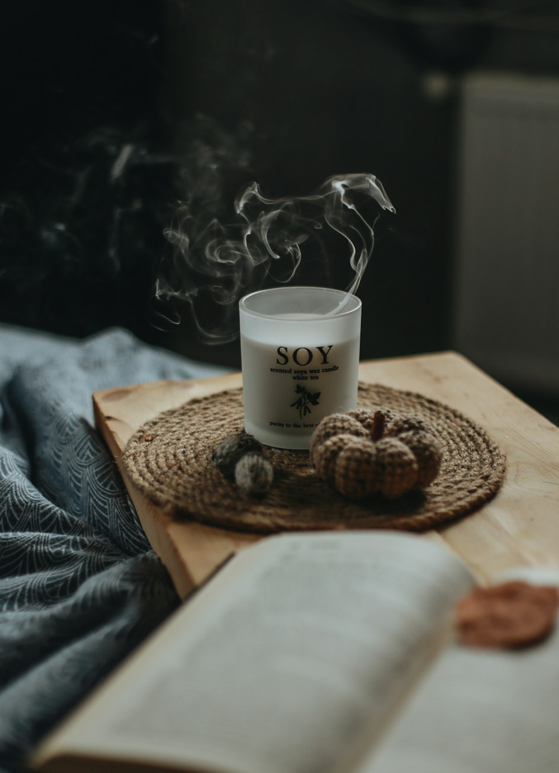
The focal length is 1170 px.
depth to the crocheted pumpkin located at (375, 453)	72 centimeters
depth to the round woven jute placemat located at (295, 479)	78 centimeters
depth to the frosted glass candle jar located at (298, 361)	78 centimeters
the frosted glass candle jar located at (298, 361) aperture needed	8 centimeters
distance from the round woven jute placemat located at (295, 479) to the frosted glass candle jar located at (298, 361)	8 centimeters
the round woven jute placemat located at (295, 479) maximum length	25 centimeters
